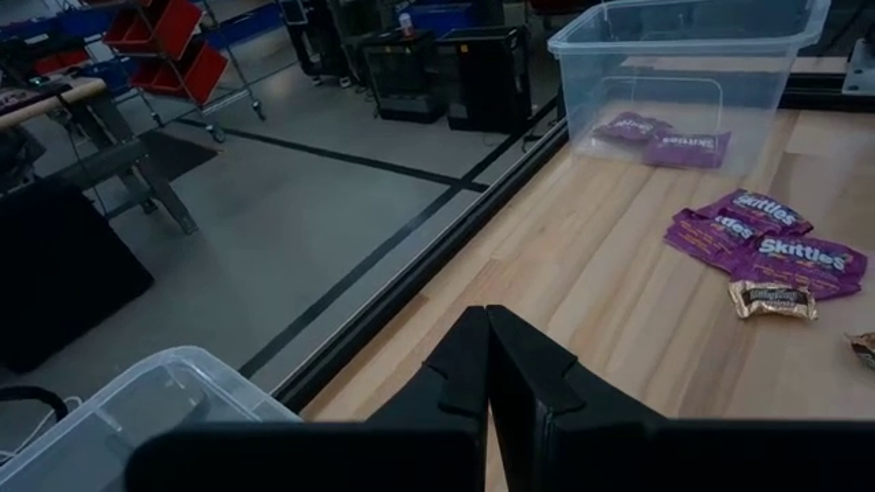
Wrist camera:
Q1. Figure out whether the topmost purple packet at <760, 211> lies left or right of the hand.
A1. right

Q2. Compute the distance along the gripper's forward axis from the finger tips to the topmost purple packet at <760, 211>. Use m. A rough figure will do. Just the number.
A2. 0.31

